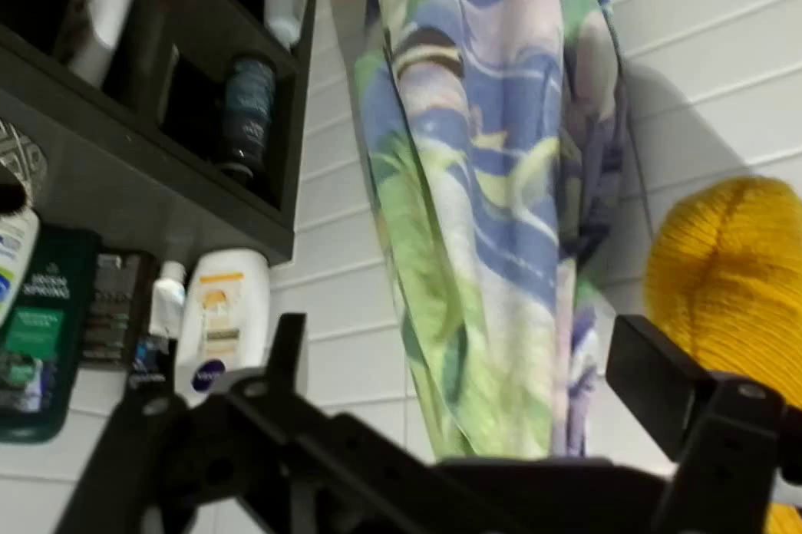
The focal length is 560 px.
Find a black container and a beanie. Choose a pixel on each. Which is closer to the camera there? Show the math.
Black container: pixel (114, 307), depth ≈ 63.9 cm
Beanie: pixel (744, 287), depth ≈ 26.1 cm
Depths: 26.1 < 63.9
Closer to the camera: beanie
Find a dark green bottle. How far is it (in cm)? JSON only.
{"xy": [32, 334], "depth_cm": 55.9}
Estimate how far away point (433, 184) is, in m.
0.395
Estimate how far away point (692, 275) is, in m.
0.278
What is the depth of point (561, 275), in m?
0.393
